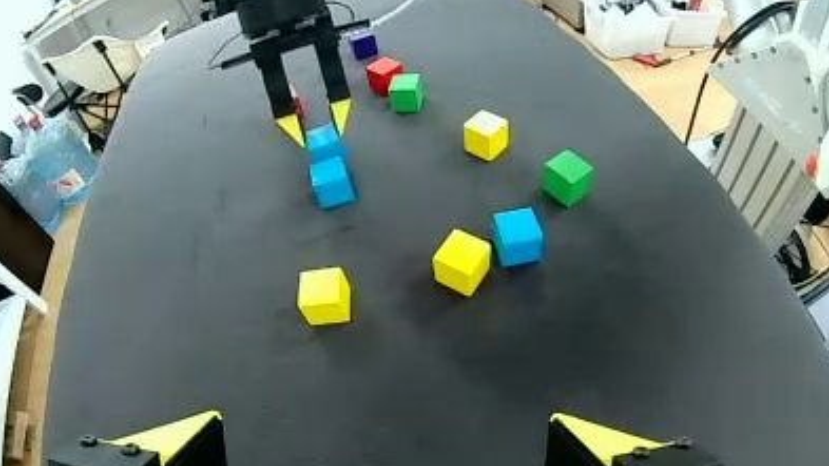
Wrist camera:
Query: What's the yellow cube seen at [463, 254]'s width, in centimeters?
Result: 3.7
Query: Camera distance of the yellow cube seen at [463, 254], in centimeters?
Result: 30.7
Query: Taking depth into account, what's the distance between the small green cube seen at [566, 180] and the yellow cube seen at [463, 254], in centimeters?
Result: 11.1
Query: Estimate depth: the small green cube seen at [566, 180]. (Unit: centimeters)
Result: 33.0
